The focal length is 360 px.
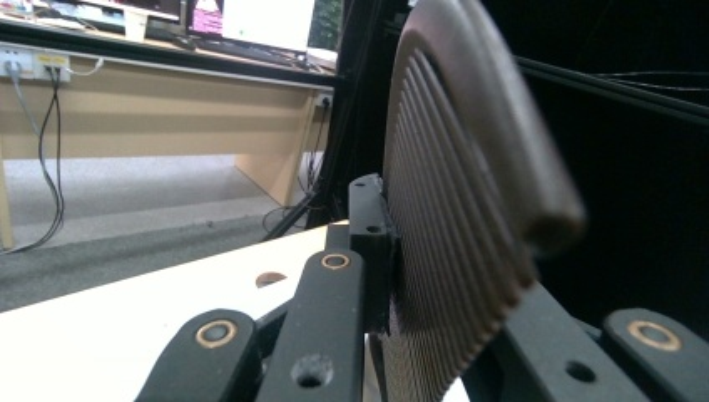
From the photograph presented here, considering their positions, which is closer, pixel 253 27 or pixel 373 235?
pixel 373 235

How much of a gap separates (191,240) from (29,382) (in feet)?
4.42

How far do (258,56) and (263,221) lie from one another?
784 mm

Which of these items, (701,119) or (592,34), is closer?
(701,119)

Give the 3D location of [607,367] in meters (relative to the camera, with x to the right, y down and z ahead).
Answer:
(0.036, 0.024, 0.051)

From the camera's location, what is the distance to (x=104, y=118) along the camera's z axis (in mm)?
1248

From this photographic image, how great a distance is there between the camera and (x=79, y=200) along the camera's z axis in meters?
1.58

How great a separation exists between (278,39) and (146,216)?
1.06 meters

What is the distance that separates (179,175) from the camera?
2.02 metres

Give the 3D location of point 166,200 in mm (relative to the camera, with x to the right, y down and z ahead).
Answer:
(-909, 0, 1760)

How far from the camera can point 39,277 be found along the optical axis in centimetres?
117.9

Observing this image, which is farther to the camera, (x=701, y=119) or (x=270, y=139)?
(x=270, y=139)

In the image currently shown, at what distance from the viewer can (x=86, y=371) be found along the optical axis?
0.30 m

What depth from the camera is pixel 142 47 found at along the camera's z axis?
0.90 meters

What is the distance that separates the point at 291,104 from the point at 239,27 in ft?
1.36

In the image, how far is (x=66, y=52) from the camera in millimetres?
796

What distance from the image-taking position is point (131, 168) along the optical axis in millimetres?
1945

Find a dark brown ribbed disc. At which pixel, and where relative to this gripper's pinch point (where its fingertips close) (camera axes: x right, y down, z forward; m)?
[469,208], offset (0.008, -0.005, -0.056)
